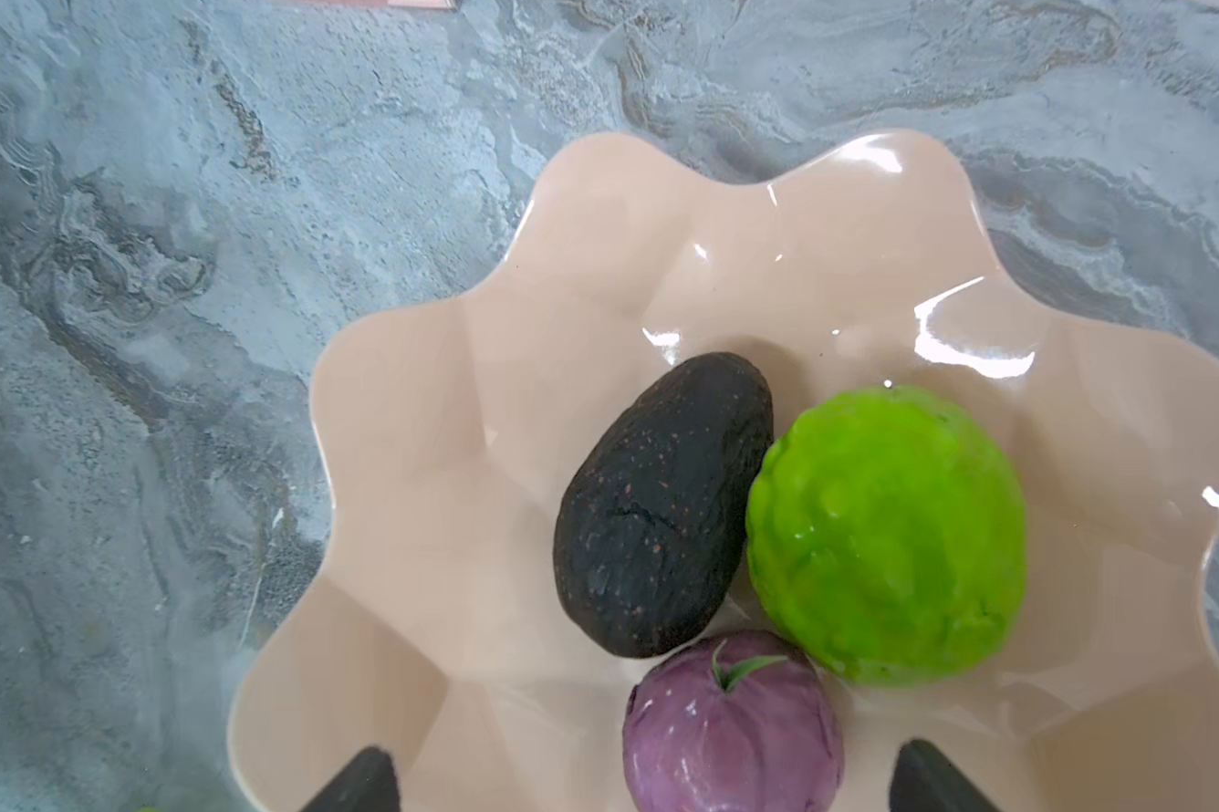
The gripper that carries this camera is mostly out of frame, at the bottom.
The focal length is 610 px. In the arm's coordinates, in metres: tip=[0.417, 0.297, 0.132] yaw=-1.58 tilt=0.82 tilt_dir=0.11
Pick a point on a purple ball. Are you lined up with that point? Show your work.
Purple ball: at (732, 757)
Where the gripper would land, going straight down: (678, 741)
Error right in the image ≈ 0.013 m
Error up in the image ≈ -0.003 m
Image right, in the arm's axes = (cos(yaw), sin(yaw)) = (cos(-1.58), sin(-1.58)) = (-0.009, -1.000)
Image up, in the arm's axes = (-sin(yaw), cos(yaw)) = (1.000, -0.009)
Move = error right * image right + error up * image up = 0.013 * (-0.009, -1.000) + (-0.003) * (1.000, -0.009) = (-0.003, -0.013) m
New position = tip + move = (0.417, 0.297) + (-0.003, -0.013) = (0.414, 0.284) m
Distance to move = sqrt((-0.003)^2 + (-0.013)^2) = 0.013 m
Lined up (within 0.02 m)? 0.013 < 0.02, so yes
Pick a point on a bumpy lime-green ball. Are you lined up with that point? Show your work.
Bumpy lime-green ball: at (884, 503)
Where the gripper would land, going straight down: (678, 741)
Error right in the image ≈ 0.050 m
Error up in the image ≈ 0.048 m
Image right, in the arm's axes = (cos(yaw), sin(yaw)) = (cos(-1.58), sin(-1.58)) = (-0.009, -1.000)
Image up, in the arm's axes = (-sin(yaw), cos(yaw)) = (1.000, -0.009)
Move = error right * image right + error up * image up = 0.050 * (-0.009, -1.000) + 0.048 * (1.000, -0.009) = (0.048, -0.050) m
New position = tip + move = (0.417, 0.297) + (0.048, -0.050) = (0.465, 0.247) m
Distance to move = sqrt(0.048^2 + (-0.050)^2) = 0.069 m
Lined up (within 0.02 m)? 0.069 >= 0.02, so no
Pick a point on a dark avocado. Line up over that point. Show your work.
Dark avocado: at (653, 511)
Where the gripper would land, going straight down: (678, 741)
Error right in the image ≈ -0.006 m
Error up in the image ≈ 0.054 m
Image right, in the arm's axes = (cos(yaw), sin(yaw)) = (cos(-1.58), sin(-1.58)) = (-0.009, -1.000)
Image up, in the arm's axes = (-sin(yaw), cos(yaw)) = (1.000, -0.009)
Move = error right * image right + error up * image up = -0.006 * (-0.009, -1.000) + 0.054 * (1.000, -0.009) = (0.054, 0.006) m
New position = tip + move = (0.417, 0.297) + (0.054, 0.006) = (0.471, 0.303) m
Distance to move = sqrt(0.054^2 + 0.006^2) = 0.054 m
Lined up already (within 0.02 m)? 0.054 >= 0.02, so no
